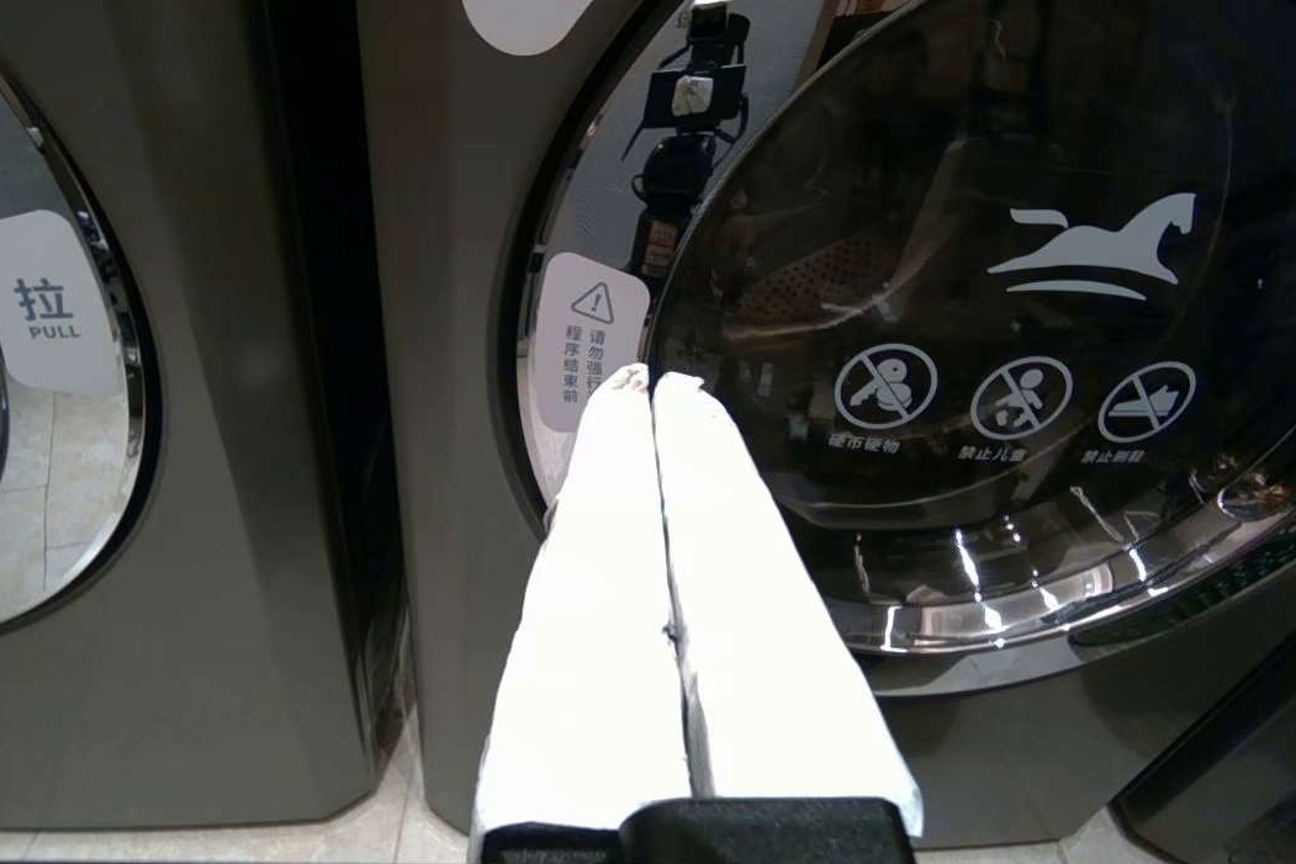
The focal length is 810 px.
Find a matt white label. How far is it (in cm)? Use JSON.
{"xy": [19, 250], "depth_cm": 37.6}
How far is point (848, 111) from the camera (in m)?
0.34
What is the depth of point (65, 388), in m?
0.42
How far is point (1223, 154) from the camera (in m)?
0.36
